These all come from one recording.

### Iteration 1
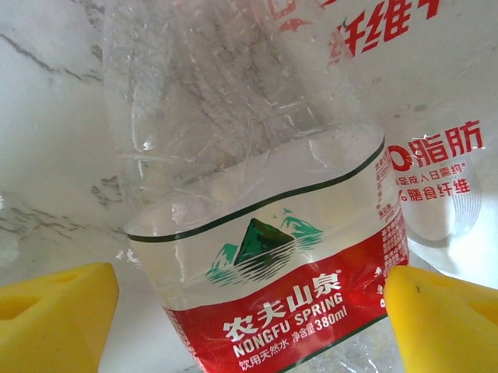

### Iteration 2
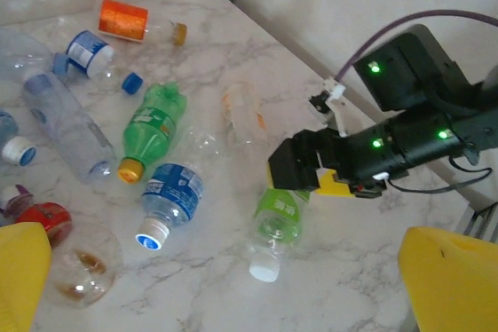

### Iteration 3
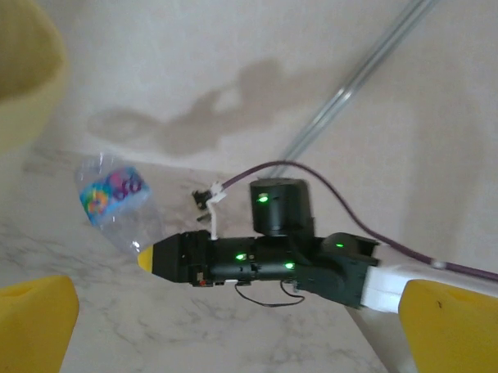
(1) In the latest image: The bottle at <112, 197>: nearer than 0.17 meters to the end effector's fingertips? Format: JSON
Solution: {"estimate": false}
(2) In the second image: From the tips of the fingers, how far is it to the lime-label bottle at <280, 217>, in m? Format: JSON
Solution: {"estimate_m": 0.328}
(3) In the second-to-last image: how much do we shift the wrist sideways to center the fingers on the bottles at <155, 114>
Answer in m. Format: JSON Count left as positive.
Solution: {"left_m": 0.090}
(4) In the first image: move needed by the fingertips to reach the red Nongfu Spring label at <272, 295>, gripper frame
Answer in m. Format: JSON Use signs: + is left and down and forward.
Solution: {"left_m": -0.006, "down_m": 0.000, "forward_m": -0.006}
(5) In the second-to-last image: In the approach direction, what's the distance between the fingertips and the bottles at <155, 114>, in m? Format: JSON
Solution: {"estimate_m": 0.332}
